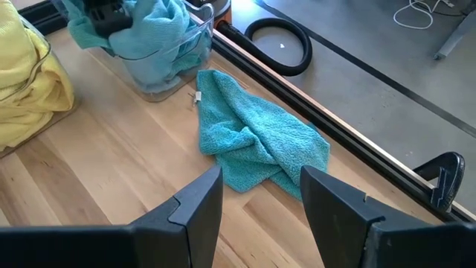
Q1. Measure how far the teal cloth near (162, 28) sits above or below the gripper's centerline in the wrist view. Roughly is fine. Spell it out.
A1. Eight centimetres up

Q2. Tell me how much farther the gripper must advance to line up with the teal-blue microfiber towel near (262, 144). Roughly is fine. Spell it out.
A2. Twenty-three centimetres

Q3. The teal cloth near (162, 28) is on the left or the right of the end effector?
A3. Left

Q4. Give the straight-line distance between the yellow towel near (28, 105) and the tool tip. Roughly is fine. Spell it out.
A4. Forty centimetres

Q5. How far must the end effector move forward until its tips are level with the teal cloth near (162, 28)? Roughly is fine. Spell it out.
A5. Twenty-seven centimetres

